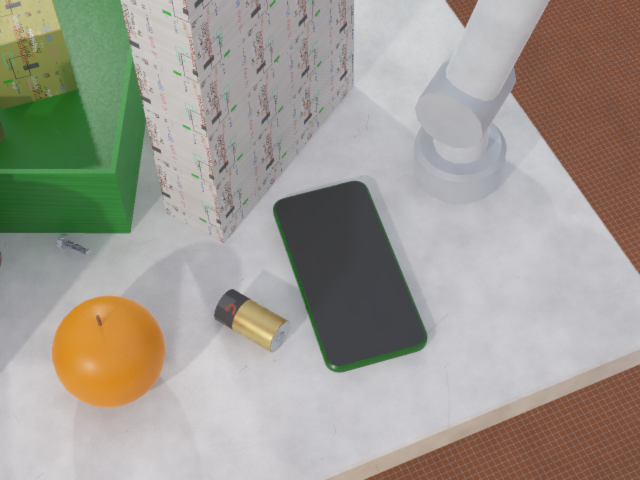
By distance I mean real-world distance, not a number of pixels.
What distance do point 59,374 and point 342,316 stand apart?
20.7 centimetres

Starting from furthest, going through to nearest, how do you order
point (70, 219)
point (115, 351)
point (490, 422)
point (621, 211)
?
point (621, 211) > point (70, 219) > point (490, 422) > point (115, 351)

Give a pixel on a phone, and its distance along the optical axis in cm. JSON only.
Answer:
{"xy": [349, 277], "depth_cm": 92.1}

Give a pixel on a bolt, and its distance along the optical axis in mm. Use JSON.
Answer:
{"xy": [68, 243], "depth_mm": 946}

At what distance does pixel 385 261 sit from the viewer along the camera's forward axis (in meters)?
0.928

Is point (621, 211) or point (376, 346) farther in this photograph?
point (621, 211)

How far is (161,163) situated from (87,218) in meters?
0.080

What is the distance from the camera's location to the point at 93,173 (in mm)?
899

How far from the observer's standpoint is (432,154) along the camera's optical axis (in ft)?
3.124

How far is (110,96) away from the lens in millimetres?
1038

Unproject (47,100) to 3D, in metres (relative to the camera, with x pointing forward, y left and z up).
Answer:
(1.037, 0.229, 0.117)

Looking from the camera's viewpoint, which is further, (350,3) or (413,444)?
(350,3)

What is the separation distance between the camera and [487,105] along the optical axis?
88.7 cm

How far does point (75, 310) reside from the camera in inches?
33.22

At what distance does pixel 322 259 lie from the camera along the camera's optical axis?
3.053 feet

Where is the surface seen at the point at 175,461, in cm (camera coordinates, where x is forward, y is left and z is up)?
(84.7, 9.9, -15.2)

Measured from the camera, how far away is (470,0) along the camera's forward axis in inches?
85.45

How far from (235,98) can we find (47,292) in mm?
214

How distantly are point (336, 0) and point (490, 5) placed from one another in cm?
16.4
